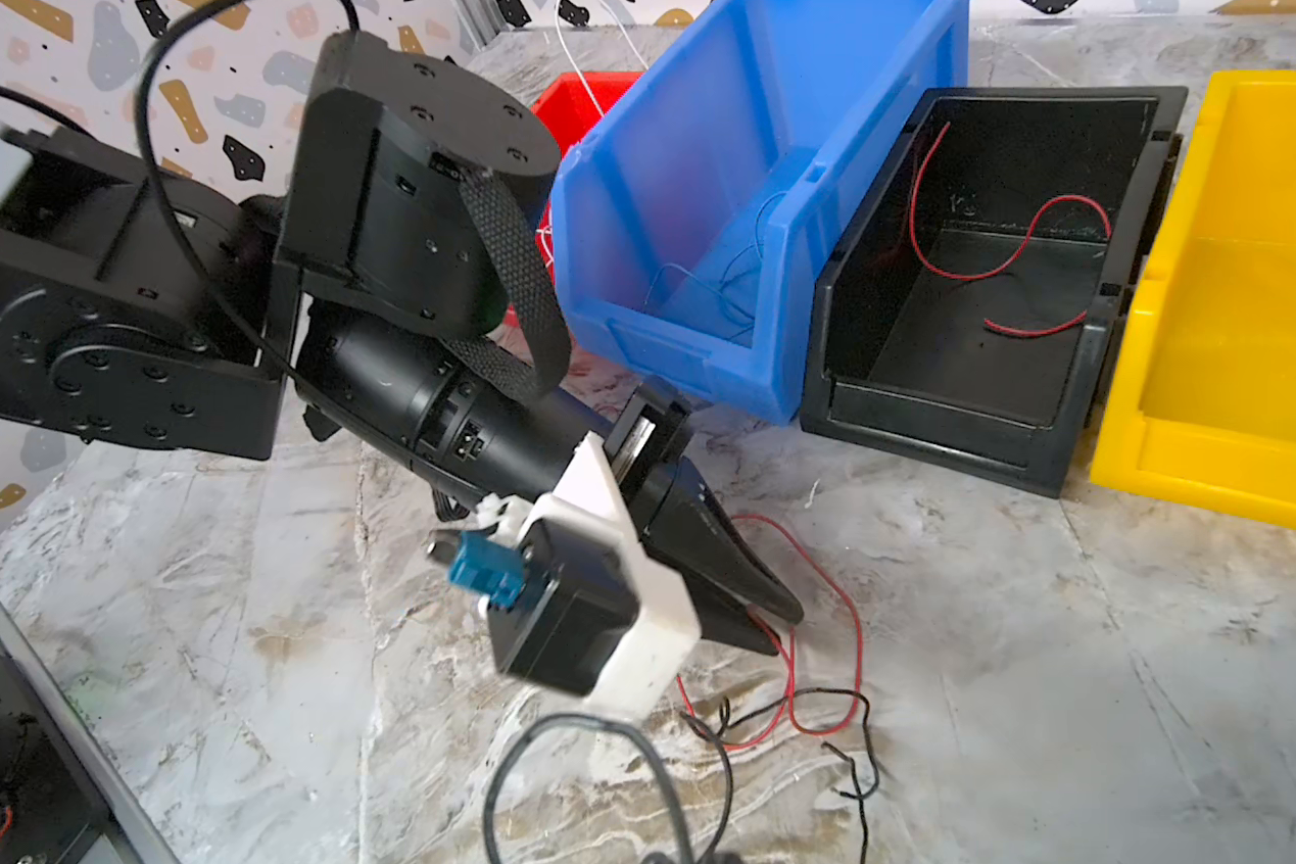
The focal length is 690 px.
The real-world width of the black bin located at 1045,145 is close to 122mm.
